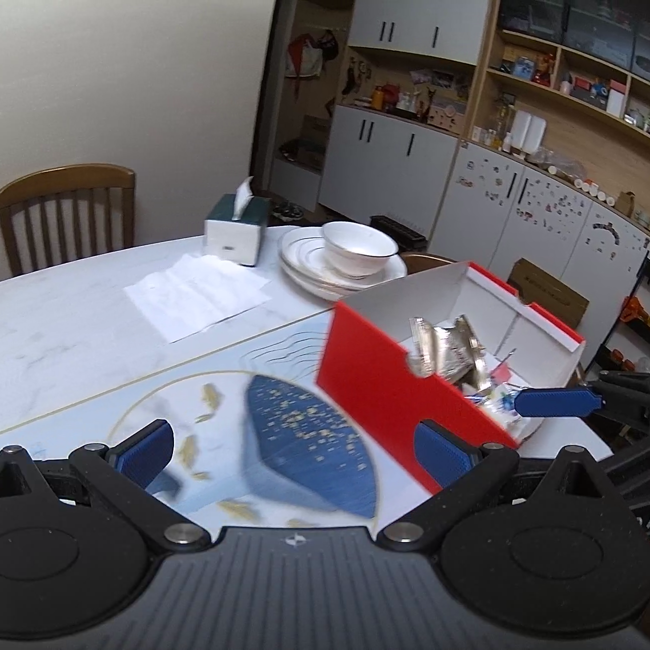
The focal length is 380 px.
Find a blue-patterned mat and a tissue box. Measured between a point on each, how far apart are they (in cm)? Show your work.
Blue-patterned mat: pixel (298, 444), depth ≈ 34.2 cm
Tissue box: pixel (236, 232), depth ≈ 55.9 cm
Offset across the image ≈ 27.5 cm
Depth offset = 55.9 - 34.2 = 21.7 cm
Straight-line distance = √(offset across the image² + depth offset²) = √(27.5² + 21.7²) = 35.0 cm
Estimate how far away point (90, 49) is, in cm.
73.0
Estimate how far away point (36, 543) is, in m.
0.047
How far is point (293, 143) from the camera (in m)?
2.800
